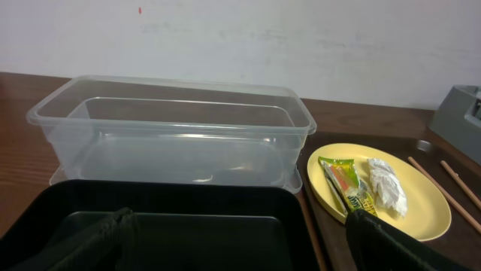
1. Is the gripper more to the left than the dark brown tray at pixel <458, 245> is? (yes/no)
yes
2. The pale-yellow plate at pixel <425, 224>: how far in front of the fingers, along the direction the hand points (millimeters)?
~154 mm
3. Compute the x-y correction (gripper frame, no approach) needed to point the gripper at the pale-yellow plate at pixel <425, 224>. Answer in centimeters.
right: 23.0 cm, down: 16.2 cm
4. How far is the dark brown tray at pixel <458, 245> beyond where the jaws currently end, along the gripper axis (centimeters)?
~13.2 cm
